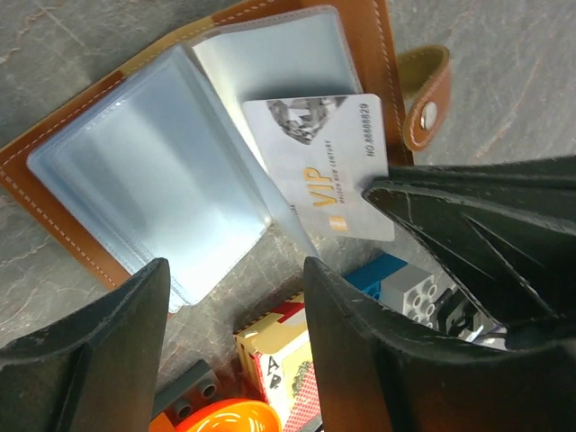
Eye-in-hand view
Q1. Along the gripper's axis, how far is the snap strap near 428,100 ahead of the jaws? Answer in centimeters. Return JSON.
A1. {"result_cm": 3.4}

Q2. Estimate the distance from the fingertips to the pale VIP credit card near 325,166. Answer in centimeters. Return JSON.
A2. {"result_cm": 5.8}

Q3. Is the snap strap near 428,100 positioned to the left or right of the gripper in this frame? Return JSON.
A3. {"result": "right"}

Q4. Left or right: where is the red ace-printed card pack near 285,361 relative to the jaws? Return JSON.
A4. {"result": "right"}

